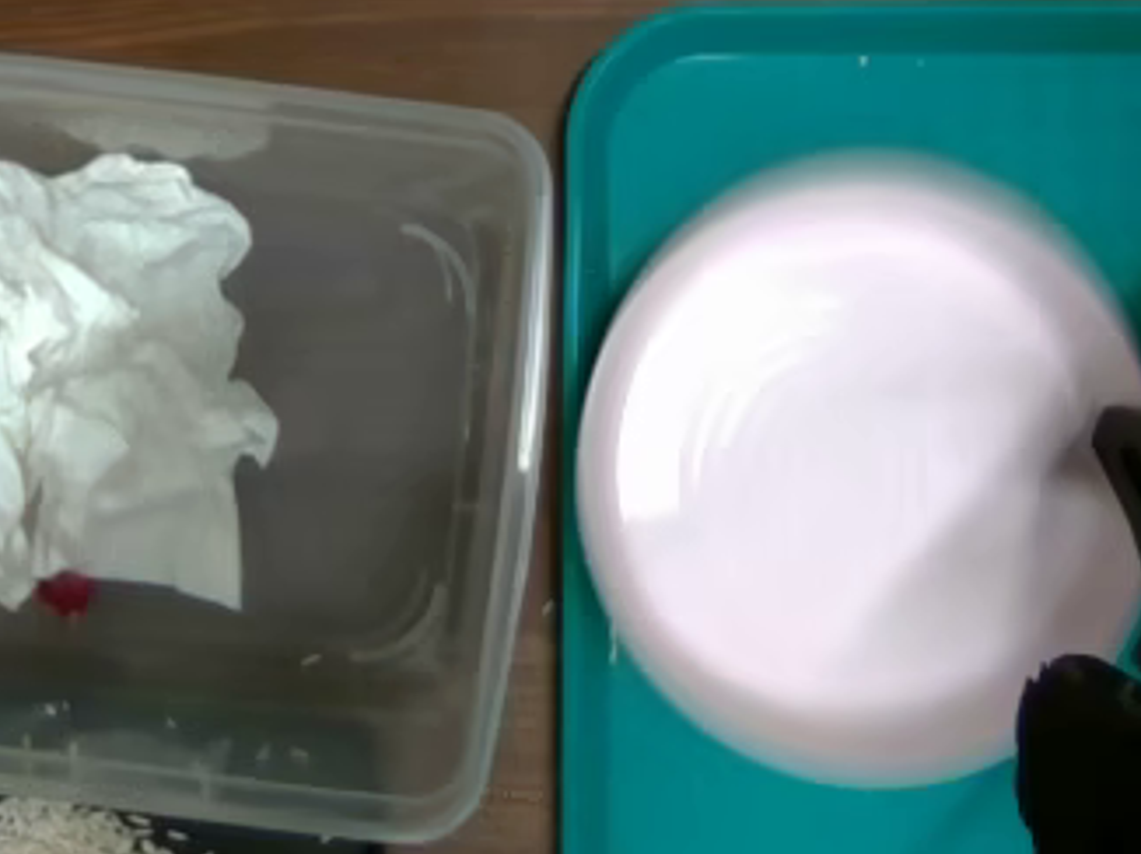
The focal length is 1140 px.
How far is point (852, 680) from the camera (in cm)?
36.3
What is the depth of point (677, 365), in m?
0.370
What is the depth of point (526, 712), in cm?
37.5
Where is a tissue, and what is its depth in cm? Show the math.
Pixel: (78, 260)
Opposite edges: (82, 169), (82, 572)
Apparent size = 572 - 169 = 403 px
Physical size: about 12.5 cm
Depth = focal length * physical size / apparent size = 1140 * 12.5 / 403 = 35.4 cm
